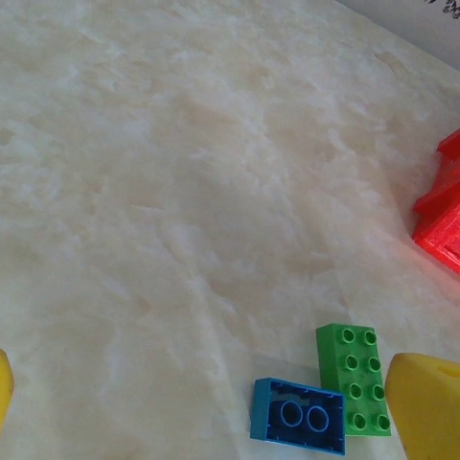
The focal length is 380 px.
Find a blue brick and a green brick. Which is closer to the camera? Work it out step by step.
Blue brick: at (292, 414), depth ≈ 20.7 cm
Green brick: at (350, 364), depth ≈ 22.8 cm
Comparison: 20.7 < 22.8
Closer: blue brick
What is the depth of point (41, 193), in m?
0.242
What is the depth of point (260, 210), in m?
0.283
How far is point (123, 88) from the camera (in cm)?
29.8
